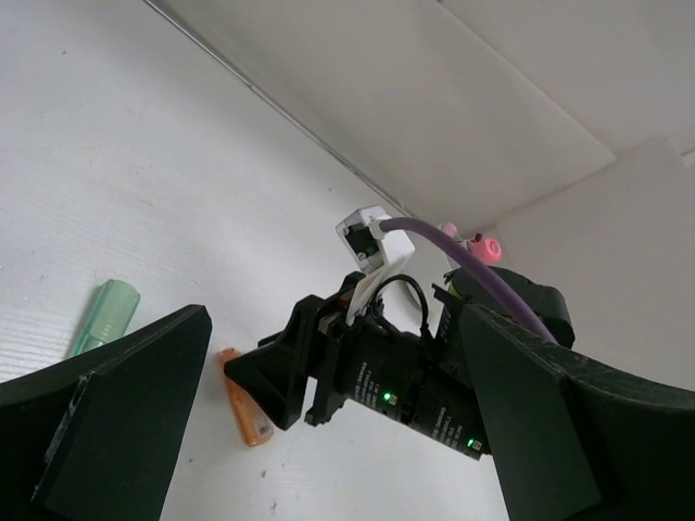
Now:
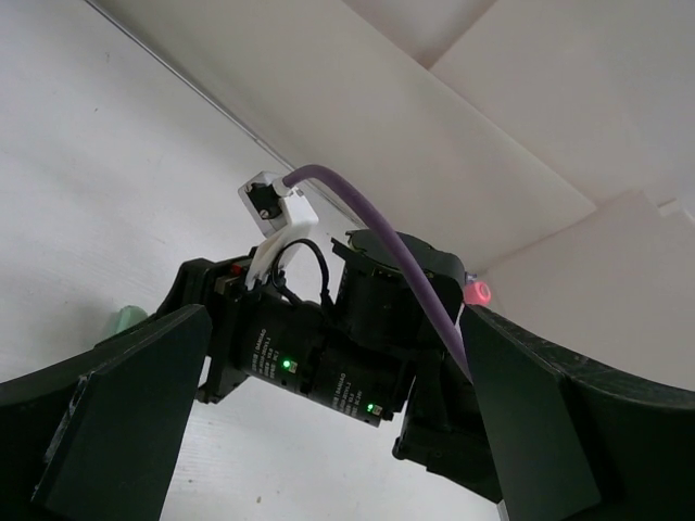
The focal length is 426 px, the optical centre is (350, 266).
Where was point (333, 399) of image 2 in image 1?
moved
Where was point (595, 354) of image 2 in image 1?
[607, 311]
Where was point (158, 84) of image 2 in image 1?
[138, 23]
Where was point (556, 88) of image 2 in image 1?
[583, 23]
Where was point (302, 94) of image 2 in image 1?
[300, 34]
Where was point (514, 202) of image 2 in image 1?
[528, 152]
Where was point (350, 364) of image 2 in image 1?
moved
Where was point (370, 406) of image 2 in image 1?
moved
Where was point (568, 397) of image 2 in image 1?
on the gripper
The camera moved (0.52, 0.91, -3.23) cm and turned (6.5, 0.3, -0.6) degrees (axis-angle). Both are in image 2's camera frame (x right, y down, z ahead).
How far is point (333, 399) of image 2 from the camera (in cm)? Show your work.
Same point in image 1: it moved, so can't triangulate
Depth ≈ 25.7 cm
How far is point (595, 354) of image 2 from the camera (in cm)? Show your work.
Same point in image 1: (607, 311)
Lens distortion: small
Without the rotation = (607, 311) rotated by (-6.5, -0.3, 0.6) degrees = (608, 363)
Disparity in x = 608 − 595 = 13 px
Pixels from centre = 608 − 350 = 258 px
Depth = (focal length × move right − pixels from centre × move ahead) ÷ disparity = (426 × 0.52 − 258 × (-3.23)) ÷ 13 = (221.52 − (-833.34)) ÷ 13 = 1054.86 ÷ 13 = 81.1 cm
